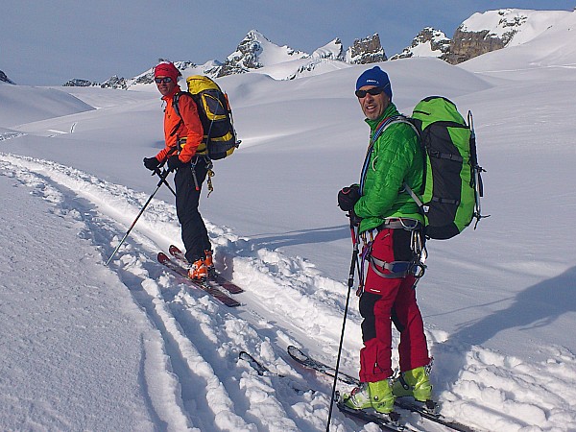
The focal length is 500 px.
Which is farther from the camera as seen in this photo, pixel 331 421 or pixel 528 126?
pixel 528 126

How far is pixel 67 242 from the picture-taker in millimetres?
5709

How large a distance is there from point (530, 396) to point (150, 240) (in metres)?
4.95

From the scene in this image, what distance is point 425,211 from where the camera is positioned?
118 inches

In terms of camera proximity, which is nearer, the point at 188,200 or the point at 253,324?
the point at 253,324

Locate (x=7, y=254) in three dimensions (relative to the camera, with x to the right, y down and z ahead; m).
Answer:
(-2.73, 0.38, 4.89)

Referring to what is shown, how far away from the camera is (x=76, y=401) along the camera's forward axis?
8.80ft

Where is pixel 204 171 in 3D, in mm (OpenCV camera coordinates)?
(-913, -485, 5464)

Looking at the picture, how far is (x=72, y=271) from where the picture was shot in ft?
15.6

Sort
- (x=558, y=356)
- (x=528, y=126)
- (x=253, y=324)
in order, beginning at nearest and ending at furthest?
(x=558, y=356) < (x=253, y=324) < (x=528, y=126)

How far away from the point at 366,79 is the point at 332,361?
212 cm

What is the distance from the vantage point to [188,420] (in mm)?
2658

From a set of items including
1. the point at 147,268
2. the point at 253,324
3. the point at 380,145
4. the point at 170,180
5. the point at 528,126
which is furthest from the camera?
the point at 528,126

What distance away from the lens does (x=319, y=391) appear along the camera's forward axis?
345 cm

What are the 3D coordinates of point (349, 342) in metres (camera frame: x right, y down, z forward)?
(0.51, 1.03, 4.10)

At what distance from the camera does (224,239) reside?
21.1 feet

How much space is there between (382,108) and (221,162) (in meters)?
14.1

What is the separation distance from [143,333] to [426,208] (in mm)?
2154

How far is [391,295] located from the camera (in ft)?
10.1

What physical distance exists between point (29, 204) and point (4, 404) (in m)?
5.68

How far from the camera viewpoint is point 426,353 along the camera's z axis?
3.31 m

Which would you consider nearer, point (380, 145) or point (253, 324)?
point (380, 145)

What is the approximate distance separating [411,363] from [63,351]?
223 centimetres
